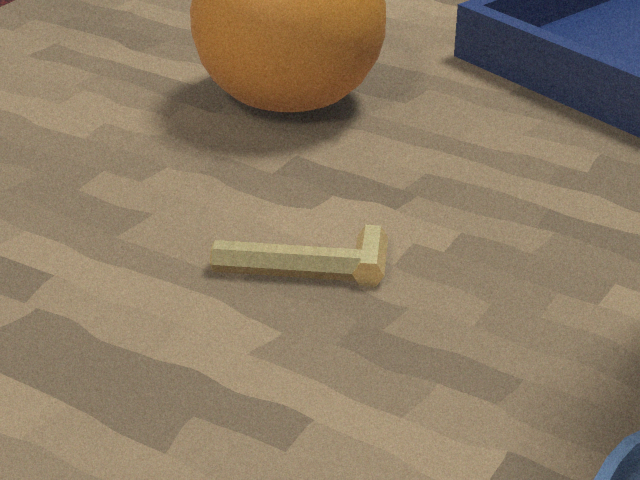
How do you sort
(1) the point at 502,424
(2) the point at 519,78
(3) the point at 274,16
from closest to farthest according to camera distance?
(1) the point at 502,424 < (3) the point at 274,16 < (2) the point at 519,78

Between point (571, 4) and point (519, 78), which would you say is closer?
point (519, 78)

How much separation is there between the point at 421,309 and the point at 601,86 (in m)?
0.133

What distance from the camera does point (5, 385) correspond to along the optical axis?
0.968 ft

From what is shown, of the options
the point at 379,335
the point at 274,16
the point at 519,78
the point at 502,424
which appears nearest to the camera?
the point at 502,424

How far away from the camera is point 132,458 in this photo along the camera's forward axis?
27.4 cm

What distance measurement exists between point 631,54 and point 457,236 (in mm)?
146

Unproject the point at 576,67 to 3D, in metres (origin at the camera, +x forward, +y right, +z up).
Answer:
(0.418, 0.088, 0.059)

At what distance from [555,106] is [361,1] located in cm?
8.4

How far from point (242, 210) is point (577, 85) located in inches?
5.23

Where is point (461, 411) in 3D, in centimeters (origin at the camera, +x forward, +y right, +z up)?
(28.9, 3.4, -4.1)

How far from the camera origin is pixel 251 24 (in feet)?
1.255

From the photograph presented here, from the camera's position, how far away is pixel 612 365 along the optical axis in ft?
0.998

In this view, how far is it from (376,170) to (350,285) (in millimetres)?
65

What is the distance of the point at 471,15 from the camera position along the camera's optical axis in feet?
1.469

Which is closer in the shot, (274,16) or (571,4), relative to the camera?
(274,16)

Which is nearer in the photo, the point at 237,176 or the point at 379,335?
the point at 379,335

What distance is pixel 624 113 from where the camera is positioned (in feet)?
1.341

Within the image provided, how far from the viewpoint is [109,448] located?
0.907 ft

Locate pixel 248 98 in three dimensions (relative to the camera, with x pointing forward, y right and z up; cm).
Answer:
(40.2, -2.4, 4.7)

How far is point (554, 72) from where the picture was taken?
426 millimetres

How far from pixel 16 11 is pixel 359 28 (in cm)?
17.4

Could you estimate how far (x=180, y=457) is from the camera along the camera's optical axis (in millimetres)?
274
